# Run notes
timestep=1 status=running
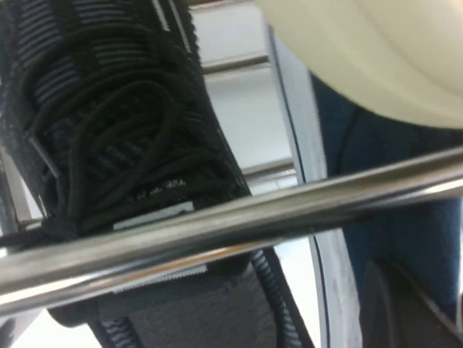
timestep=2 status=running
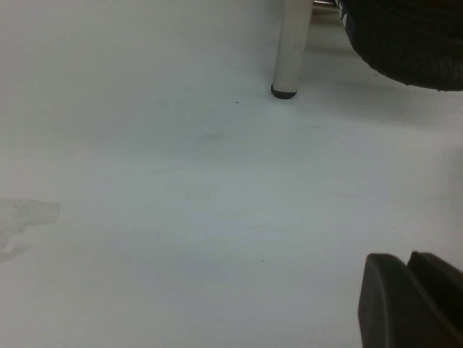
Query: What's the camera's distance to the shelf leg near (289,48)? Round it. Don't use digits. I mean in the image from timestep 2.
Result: Thirty-five centimetres.
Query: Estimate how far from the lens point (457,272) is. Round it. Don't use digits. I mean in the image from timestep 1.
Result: Ten centimetres.
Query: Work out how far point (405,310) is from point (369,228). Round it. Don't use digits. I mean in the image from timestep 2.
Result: Twenty centimetres.
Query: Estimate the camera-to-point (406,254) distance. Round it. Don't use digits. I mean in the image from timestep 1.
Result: Ten centimetres.
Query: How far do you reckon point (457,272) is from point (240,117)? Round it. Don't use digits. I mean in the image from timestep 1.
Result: Twenty-four centimetres.
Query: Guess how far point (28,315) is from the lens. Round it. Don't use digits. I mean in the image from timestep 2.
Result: Twenty-two centimetres.
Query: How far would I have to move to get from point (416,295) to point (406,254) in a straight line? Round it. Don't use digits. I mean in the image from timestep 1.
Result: One centimetre.
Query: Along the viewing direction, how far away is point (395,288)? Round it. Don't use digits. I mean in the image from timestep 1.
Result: Ten centimetres.
